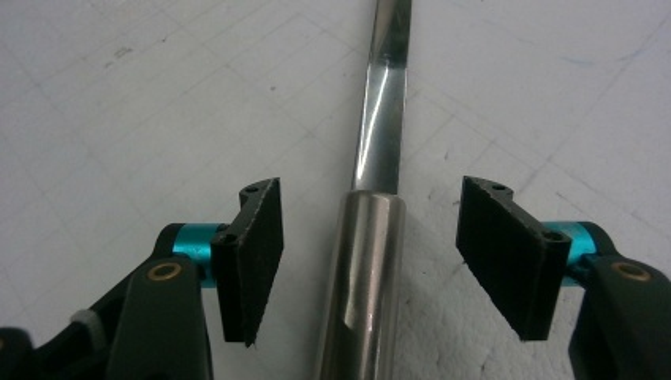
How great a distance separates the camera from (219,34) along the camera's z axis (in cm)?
17.4

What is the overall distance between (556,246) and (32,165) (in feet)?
0.620

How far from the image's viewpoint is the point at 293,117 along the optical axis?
5.86 inches

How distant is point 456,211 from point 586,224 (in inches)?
2.02

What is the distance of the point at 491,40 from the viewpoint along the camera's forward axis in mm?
164

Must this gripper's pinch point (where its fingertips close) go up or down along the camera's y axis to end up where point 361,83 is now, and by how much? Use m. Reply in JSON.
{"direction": "up", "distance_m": 0.055}

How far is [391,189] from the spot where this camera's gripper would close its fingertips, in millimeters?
21

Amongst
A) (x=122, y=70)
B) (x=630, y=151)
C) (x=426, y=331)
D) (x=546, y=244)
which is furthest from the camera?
(x=122, y=70)

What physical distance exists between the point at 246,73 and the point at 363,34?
6.1 cm

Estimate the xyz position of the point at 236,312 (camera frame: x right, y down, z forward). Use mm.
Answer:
(-19, 24, 67)

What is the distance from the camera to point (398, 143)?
0.451 feet

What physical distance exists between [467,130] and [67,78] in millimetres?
189

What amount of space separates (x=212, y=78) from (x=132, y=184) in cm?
6.0

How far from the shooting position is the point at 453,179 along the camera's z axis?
13.2 centimetres

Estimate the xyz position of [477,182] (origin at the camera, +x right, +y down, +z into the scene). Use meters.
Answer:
(0.037, -0.002, 0.089)

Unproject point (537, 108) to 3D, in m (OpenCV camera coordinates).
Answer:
(0.086, -0.034, 0.145)

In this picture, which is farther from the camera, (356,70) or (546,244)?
(356,70)

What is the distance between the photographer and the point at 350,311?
99 mm

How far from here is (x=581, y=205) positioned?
12.5cm

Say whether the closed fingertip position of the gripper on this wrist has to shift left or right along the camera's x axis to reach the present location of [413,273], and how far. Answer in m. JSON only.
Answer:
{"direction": "right", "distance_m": 0.018}

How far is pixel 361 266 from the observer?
0.341 ft

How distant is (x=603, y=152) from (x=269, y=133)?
0.134m

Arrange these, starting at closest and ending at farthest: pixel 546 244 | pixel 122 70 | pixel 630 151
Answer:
pixel 546 244 → pixel 630 151 → pixel 122 70

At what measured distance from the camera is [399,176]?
13.4 centimetres

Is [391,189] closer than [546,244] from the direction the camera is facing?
No

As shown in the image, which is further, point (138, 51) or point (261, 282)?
point (138, 51)

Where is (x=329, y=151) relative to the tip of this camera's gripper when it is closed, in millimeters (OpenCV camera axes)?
(-11, -22, 28)
